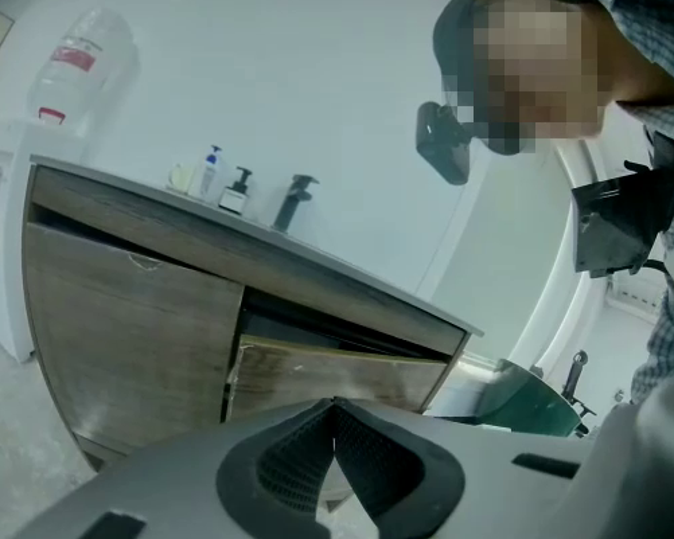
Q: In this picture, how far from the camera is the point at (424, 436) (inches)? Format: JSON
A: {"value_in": 2.3}
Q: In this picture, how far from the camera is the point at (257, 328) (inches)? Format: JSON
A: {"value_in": 9.8}
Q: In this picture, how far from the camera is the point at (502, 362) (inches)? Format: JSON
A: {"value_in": 42.4}
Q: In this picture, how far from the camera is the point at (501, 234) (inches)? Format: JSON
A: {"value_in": 44.5}
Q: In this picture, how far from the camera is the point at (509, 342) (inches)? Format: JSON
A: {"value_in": 57.7}
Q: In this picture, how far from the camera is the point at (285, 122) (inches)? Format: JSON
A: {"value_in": 24.4}
